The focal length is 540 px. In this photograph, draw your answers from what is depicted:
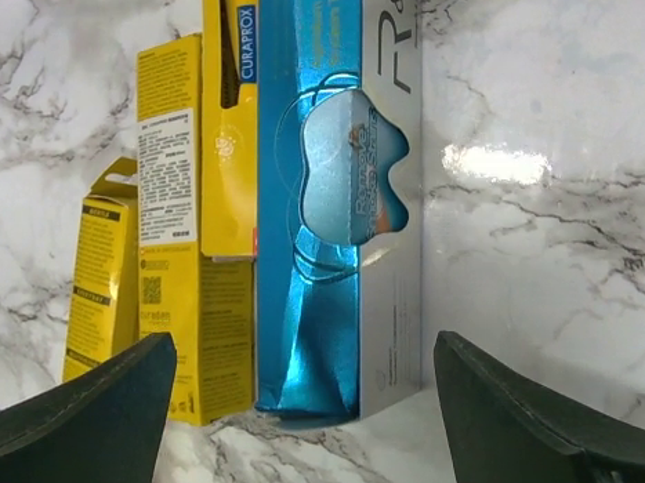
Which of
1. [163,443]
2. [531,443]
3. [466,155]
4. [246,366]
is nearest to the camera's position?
[531,443]

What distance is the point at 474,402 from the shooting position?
109 millimetres

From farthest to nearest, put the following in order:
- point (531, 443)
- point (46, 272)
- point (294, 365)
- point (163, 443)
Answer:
point (46, 272) → point (163, 443) → point (294, 365) → point (531, 443)

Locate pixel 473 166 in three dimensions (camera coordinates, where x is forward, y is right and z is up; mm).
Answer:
(198, 55, 27)

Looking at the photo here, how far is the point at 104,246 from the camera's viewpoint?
23.8 cm

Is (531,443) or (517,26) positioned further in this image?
(517,26)

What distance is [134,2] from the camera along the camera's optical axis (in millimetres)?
290

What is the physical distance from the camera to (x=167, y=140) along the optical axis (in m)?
0.226

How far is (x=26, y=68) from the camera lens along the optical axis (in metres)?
0.336

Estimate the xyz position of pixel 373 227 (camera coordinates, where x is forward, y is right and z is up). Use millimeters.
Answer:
(177, 17, 5)

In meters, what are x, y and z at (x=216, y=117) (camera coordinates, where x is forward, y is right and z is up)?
(0.210, -0.041, 0.047)

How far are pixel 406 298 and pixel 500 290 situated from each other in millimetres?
33

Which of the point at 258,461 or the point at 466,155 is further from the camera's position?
the point at 258,461

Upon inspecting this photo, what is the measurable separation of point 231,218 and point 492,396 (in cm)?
13.1

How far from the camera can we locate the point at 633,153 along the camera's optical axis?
173 mm

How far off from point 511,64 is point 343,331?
4.38 inches

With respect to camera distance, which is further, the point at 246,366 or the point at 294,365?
the point at 246,366

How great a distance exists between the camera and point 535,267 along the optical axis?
0.609ft

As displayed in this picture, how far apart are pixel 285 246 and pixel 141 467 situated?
0.268 ft

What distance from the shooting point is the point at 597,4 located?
0.591 feet

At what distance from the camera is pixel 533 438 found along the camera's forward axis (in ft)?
0.254

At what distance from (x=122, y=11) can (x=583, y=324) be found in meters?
0.271

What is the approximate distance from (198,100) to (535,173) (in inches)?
5.15
